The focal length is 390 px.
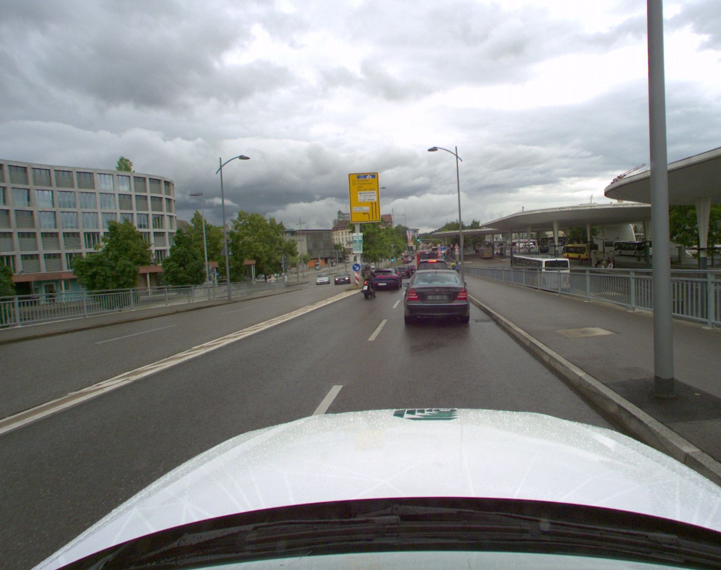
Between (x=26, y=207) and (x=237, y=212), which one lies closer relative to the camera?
(x=237, y=212)

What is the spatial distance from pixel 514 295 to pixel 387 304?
16.3 feet

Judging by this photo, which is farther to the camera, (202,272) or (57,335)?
(202,272)

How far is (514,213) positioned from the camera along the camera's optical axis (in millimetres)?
40797

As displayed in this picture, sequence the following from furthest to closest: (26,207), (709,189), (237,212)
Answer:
(26,207) > (237,212) > (709,189)

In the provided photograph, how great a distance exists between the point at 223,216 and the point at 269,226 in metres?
43.5

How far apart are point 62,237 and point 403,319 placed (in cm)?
8439

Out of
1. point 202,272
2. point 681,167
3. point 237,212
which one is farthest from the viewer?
point 237,212

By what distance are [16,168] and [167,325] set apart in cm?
7967

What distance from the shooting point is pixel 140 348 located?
9017 mm

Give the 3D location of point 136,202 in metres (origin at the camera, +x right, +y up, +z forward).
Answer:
(-43.19, 16.31, 83.53)

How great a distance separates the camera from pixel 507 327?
27.3ft

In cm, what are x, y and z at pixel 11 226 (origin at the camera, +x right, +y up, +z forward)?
(-5463, 955, 7113)

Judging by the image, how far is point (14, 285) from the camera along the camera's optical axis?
50.9ft

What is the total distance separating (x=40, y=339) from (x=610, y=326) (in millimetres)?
14398

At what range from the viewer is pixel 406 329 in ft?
29.9

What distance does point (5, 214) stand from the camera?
234 ft

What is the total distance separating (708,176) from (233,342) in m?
17.7

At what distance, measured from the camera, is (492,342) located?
7353mm

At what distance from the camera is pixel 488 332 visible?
8.25 m

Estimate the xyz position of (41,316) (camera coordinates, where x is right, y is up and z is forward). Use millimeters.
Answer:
(-10846, -1031, 15509)

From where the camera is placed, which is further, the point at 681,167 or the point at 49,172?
the point at 49,172

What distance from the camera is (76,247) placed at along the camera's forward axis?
77542 millimetres
